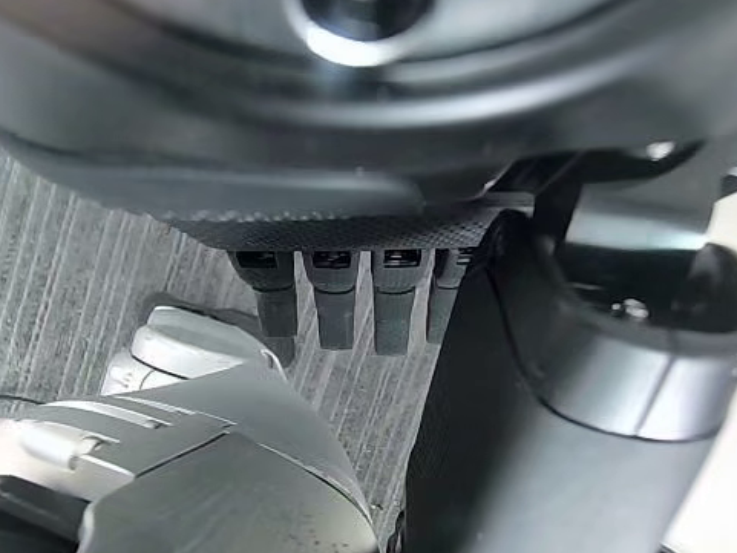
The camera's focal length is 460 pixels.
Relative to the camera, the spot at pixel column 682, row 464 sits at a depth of 2 inches.
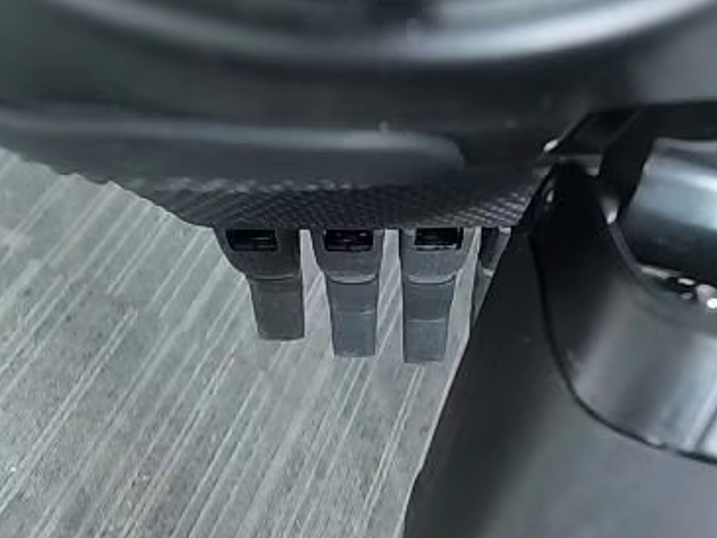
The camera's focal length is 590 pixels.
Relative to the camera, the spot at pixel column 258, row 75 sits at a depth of 2 inches.
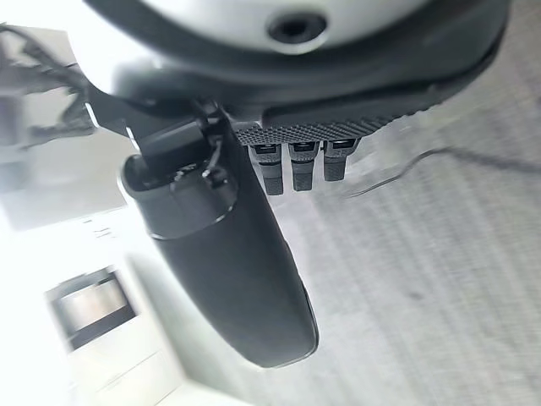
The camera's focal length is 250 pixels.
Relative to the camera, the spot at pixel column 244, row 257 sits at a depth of 3 inches.
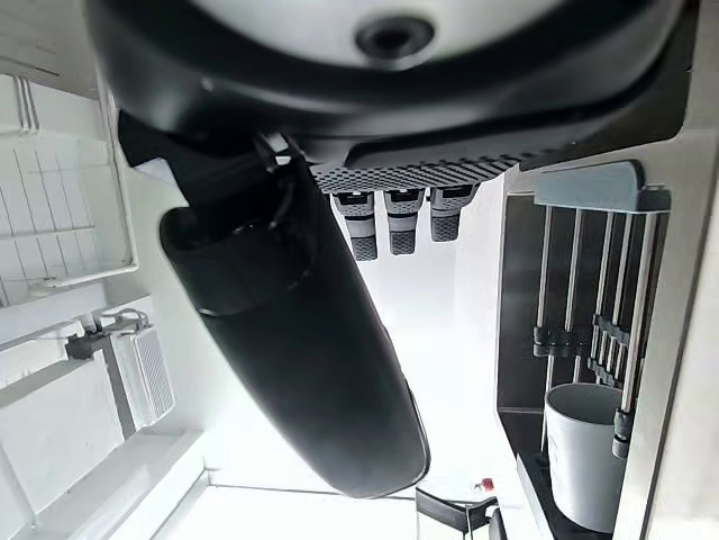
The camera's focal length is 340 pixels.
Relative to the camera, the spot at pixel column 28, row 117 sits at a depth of 58 inches.
